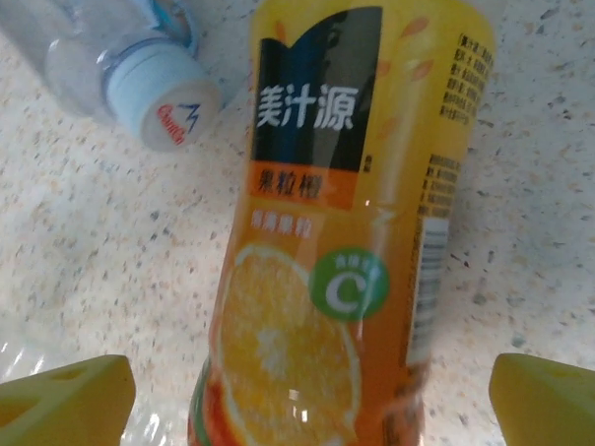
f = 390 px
As the crow flies, the orange juice bottle at (333, 238) to point (428, 22) is 4.5 centimeters.
The z-distance from the camera to the orange juice bottle at (333, 238) is 7.9 centimeters.
From the viewpoint of this photo, point (341, 327) is 7.8 centimeters away.
